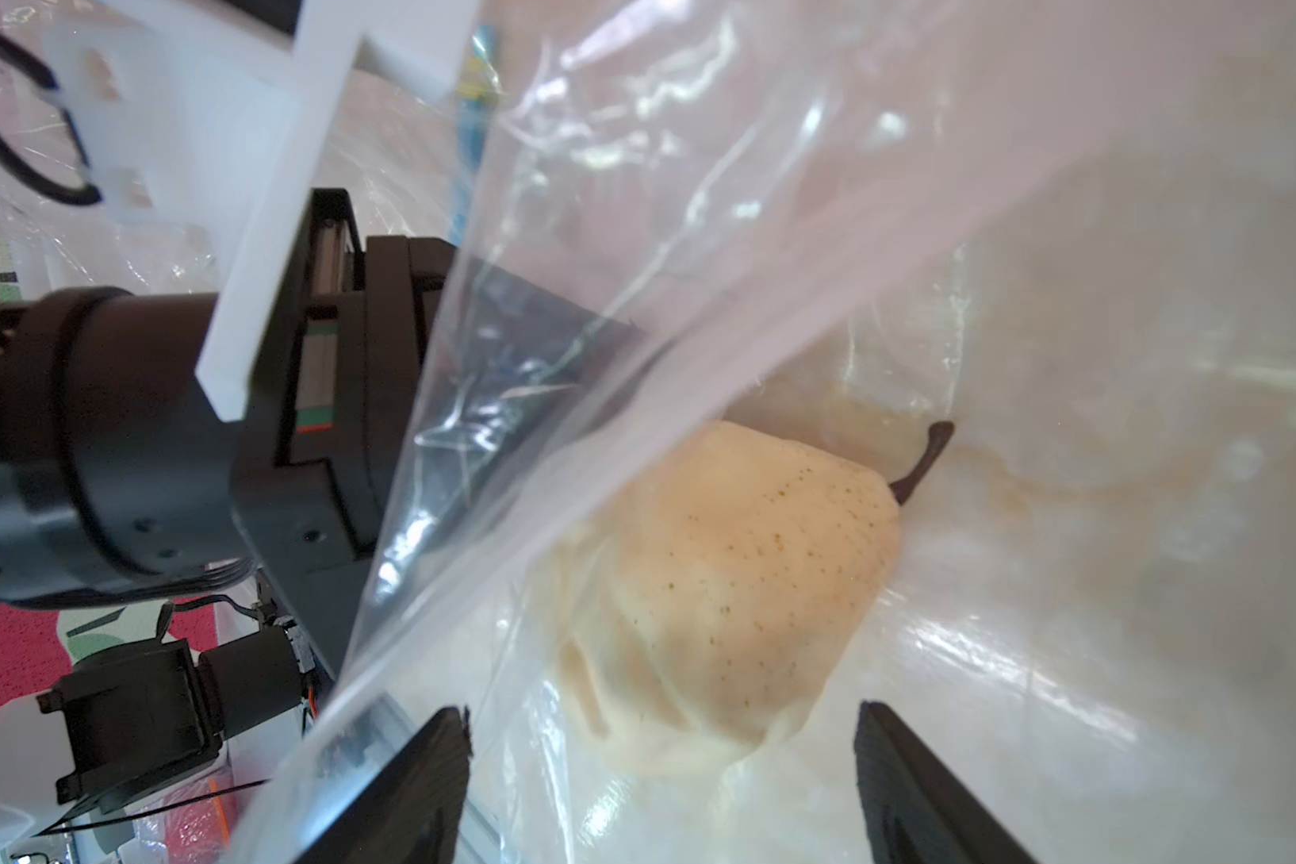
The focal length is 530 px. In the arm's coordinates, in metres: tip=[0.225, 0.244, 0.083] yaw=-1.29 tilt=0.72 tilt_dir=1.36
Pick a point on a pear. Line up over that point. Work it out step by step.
Pear: at (732, 584)
Spot straight below the gripper: (686, 713)
Gap right in the image ≈ 0.003 m
Gap up in the image ≈ 0.022 m
Image right, in the arm's axes = (cos(yaw), sin(yaw)) = (cos(-1.29), sin(-1.29)) = (0.277, -0.961)
Image up, in the arm's axes = (-sin(yaw), cos(yaw)) = (0.961, 0.277)
Move = gap right * image right + gap up * image up = 0.003 * (0.277, -0.961) + 0.022 * (0.961, 0.277) = (0.022, 0.003) m
Target = tip + move = (0.225, 0.244) + (0.022, 0.003) = (0.247, 0.247) m
Distance to move = sqrt(0.022^2 + 0.003^2) = 0.022 m
Lined up already (within 0.02 m)? 0.022 >= 0.02, so no
